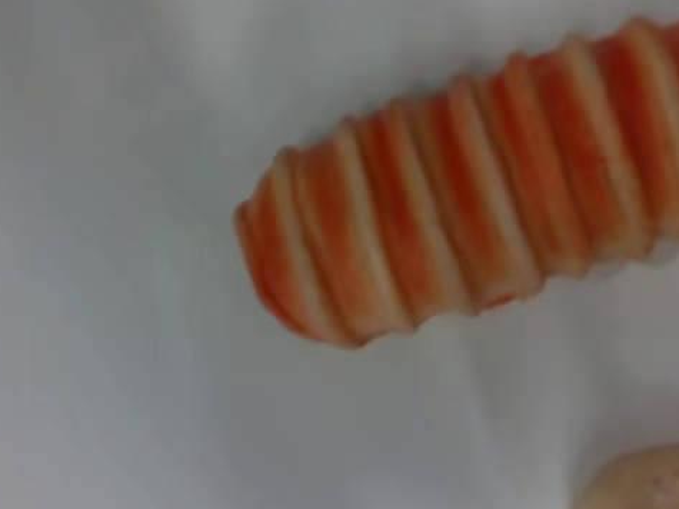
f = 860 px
camera depth of the point at column 96, row 53: 11.3in
3D distance between the point at column 236, row 228 and the point at column 606, row 149: 4.1in
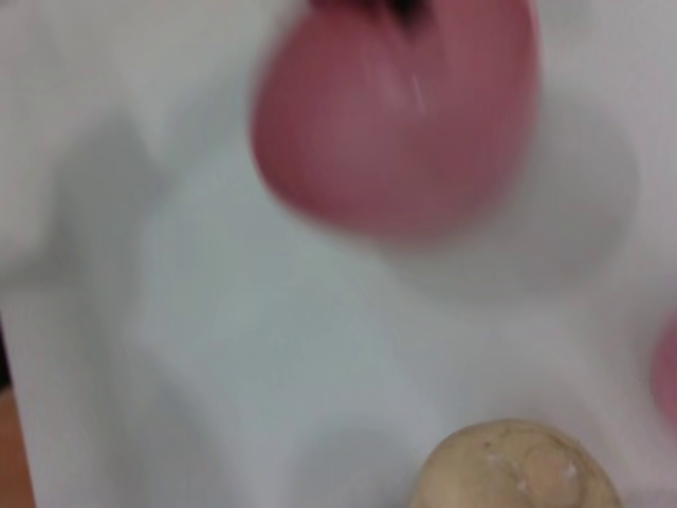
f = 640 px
camera depth of the point at column 107, row 61: 22.2in
3D distance between the point at column 177, row 44 and the point at column 459, row 333: 14.2in
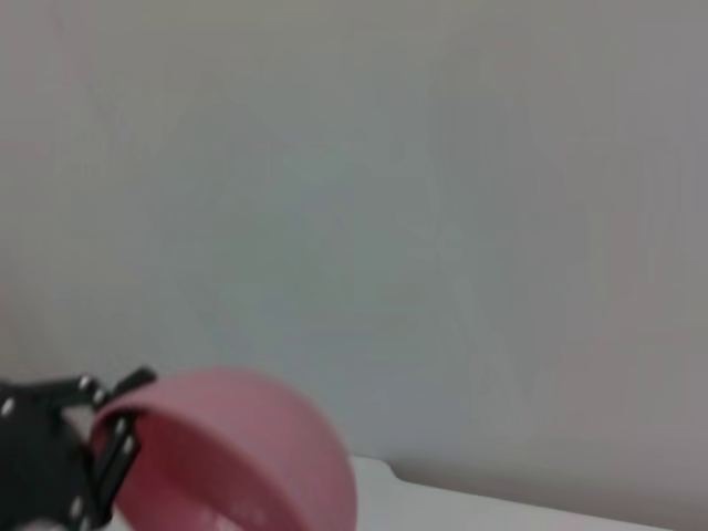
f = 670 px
camera depth of the point at column 100, row 222: 32.8in
3D distance between the point at column 100, row 222 and the point at column 355, row 111: 17.8in
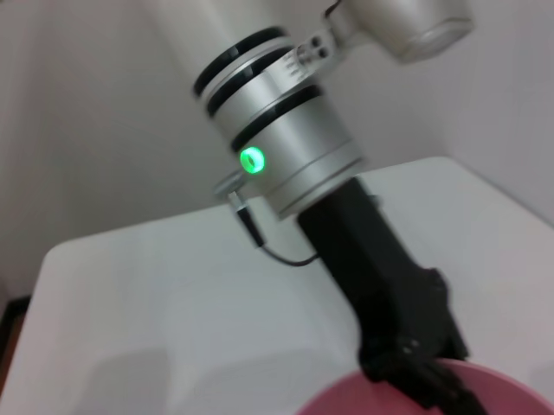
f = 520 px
camera depth of the point at column 106, row 150: 39.9in
3D distance between the point at column 146, row 147 and the point at column 210, row 353: 24.2in
